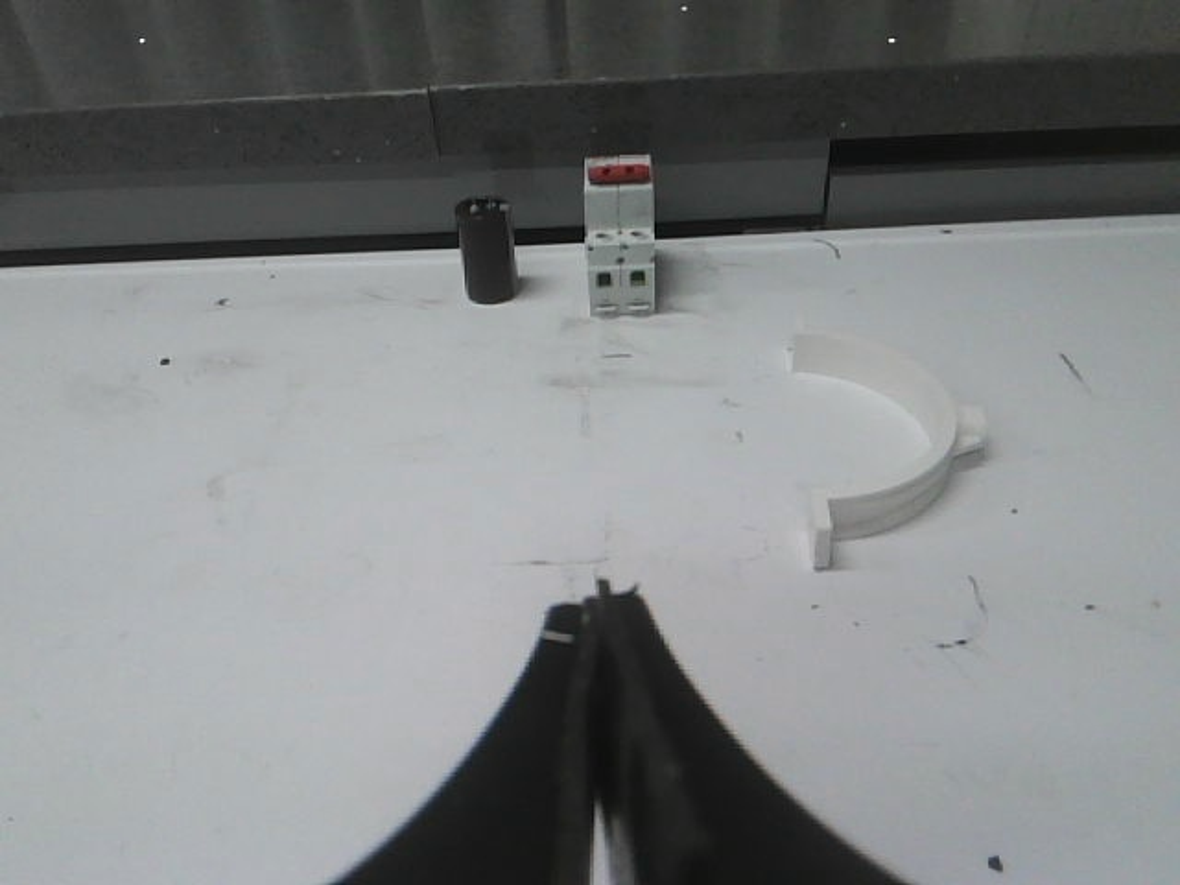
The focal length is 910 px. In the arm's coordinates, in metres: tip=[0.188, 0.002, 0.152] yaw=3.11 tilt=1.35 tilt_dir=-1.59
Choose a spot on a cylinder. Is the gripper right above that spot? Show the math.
Cylinder: at (482, 216)
Going straight down, the gripper lands: below the picture
Error right in the picture ≈ -0.065 m
Error up in the picture ≈ 0.377 m
Picture right, in the arm's axes = (cos(yaw), sin(yaw)) = (cos(3.11), sin(3.11)) = (-1.000, 0.032)
Picture up, in the arm's axes = (-sin(yaw), cos(yaw)) = (-0.032, -1.000)
Move = error right * picture right + error up * picture up = -0.065 * (-1.000, 0.032) + 0.377 * (-0.032, -1.000) = (0.053, -0.379) m
Target = tip + move = (0.188, 0.002) + (0.053, -0.379) = (0.241, -0.377) m
Length of the move = sqrt(0.053^2 + (-0.379)^2) = 0.383 m
Lined up (within 0.02 m)? 0.383 >= 0.02, so no
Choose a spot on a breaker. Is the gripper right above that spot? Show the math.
Breaker: at (620, 198)
Going straight down, the gripper lands: below the picture
Error right in the picture ≈ 0.007 m
Error up in the picture ≈ 0.366 m
Picture right, in the arm's axes = (cos(yaw), sin(yaw)) = (cos(3.11), sin(3.11)) = (-1.000, 0.032)
Picture up, in the arm's axes = (-sin(yaw), cos(yaw)) = (-0.032, -1.000)
Move = error right * picture right + error up * picture up = 0.007 * (-1.000, 0.032) + 0.366 * (-0.032, -1.000) = (-0.019, -0.366) m
Target = tip + move = (0.188, 0.002) + (-0.019, -0.366) = (0.169, -0.364) m
Length of the move = sqrt((-0.019)^2 + (-0.366)^2) = 0.366 m
Lined up (within 0.02 m)? 0.366 >= 0.02, so no
